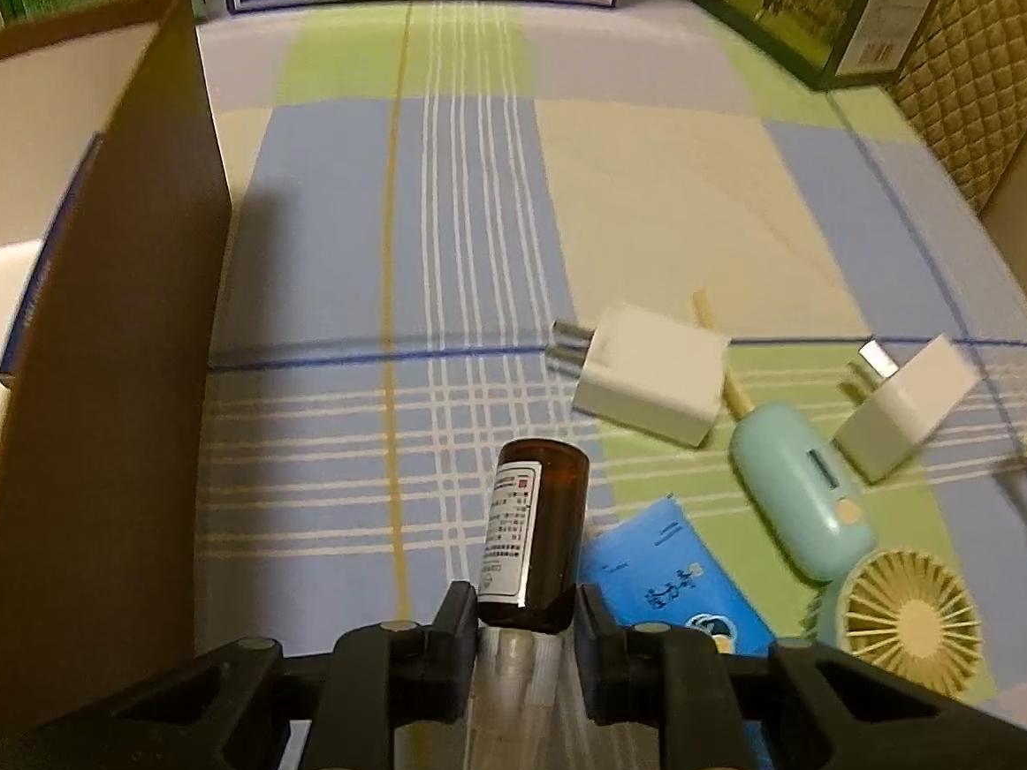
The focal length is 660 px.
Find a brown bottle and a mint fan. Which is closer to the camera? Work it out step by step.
Brown bottle: pixel (535, 533), depth ≈ 14.9 cm
Mint fan: pixel (903, 624), depth ≈ 18.2 cm
Comparison: 14.9 < 18.2
Answer: brown bottle
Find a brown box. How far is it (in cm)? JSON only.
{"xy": [102, 370], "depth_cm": 13.4}
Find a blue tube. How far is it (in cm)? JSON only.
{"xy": [670, 591], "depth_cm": 21.2}
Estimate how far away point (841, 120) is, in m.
0.386
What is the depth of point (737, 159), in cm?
33.9
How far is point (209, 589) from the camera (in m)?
0.195
